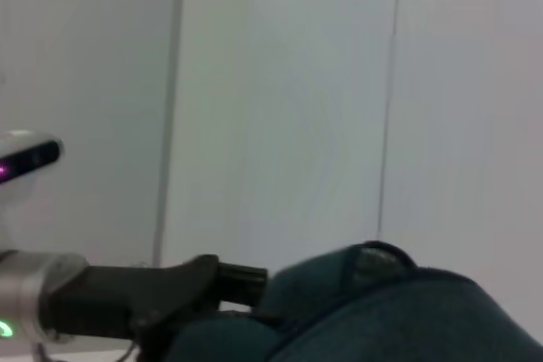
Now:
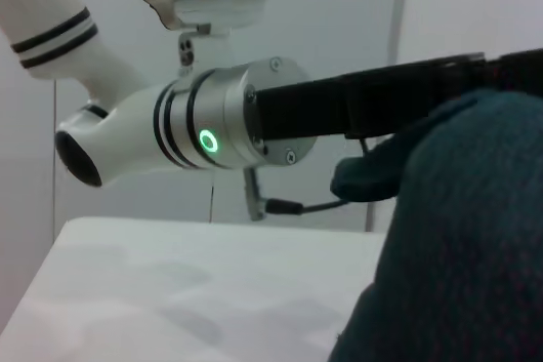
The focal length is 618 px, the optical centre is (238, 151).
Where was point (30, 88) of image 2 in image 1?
out of view
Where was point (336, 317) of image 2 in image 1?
out of view
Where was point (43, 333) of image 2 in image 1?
out of view
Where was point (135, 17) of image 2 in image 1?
out of view
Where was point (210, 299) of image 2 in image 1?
out of view
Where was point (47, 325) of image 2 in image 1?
out of view
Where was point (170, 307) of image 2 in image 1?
out of view
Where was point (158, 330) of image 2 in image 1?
out of view
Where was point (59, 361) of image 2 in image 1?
out of view
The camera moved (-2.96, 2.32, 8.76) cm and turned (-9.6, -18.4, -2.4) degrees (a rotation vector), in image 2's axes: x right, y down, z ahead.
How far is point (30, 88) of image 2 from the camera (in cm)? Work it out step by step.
In image 1: out of view, so can't triangulate
Estimated depth: about 114.9 cm
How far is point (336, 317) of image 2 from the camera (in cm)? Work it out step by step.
In image 1: out of view, so can't triangulate
Estimated depth: about 54.6 cm
